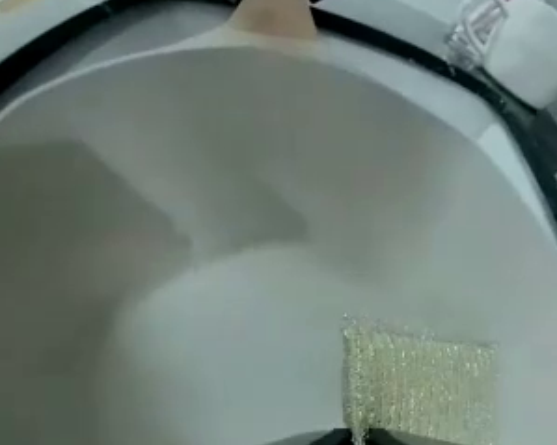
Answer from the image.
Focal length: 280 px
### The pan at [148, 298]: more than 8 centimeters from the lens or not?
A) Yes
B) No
A) Yes

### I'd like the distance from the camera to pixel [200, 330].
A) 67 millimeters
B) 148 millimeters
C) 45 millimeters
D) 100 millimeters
B) 148 millimeters

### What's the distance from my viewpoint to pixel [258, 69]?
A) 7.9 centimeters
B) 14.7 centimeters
B) 14.7 centimeters

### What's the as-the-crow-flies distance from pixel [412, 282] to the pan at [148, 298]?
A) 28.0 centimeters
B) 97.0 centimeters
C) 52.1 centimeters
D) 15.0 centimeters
D) 15.0 centimeters

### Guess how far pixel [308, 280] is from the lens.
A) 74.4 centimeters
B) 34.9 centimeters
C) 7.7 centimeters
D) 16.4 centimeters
D) 16.4 centimeters

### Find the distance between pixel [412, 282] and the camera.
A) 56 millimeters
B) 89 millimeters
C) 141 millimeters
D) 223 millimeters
C) 141 millimeters

